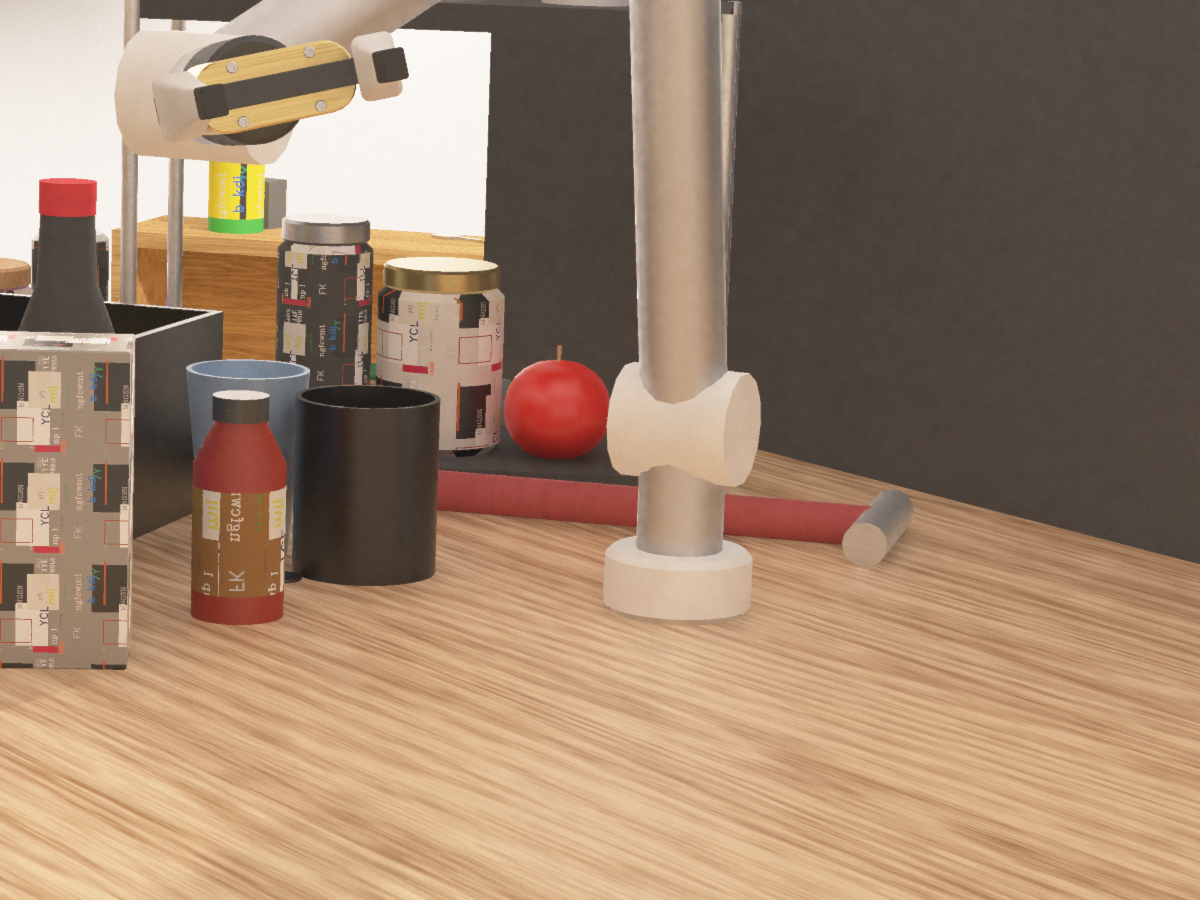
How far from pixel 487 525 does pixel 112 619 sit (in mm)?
428

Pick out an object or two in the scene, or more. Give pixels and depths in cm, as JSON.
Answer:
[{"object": "mug", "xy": [365, 484], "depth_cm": 188.5}, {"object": "jar", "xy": [325, 297], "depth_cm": 219.4}]

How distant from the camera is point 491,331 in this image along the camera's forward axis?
2.193 meters

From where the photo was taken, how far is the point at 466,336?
85.81 inches

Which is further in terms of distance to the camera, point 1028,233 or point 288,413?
point 1028,233

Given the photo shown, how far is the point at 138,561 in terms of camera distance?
193.6 cm

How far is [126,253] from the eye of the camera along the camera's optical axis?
84.27 inches

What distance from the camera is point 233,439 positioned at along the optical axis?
1782mm

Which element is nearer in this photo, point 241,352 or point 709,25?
point 709,25

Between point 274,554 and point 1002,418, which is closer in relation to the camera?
point 274,554

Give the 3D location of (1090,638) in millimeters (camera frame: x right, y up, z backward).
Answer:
(266, -102, -1837)

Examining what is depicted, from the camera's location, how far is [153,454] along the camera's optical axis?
2011 mm

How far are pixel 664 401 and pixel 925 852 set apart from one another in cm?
44.5

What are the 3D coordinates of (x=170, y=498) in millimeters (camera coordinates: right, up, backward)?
(-259, -29, -2041)

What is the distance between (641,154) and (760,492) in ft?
1.550

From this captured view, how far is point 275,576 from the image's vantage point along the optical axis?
5.906 feet

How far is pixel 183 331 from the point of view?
6.684 feet

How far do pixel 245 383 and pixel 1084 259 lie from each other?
1.761ft
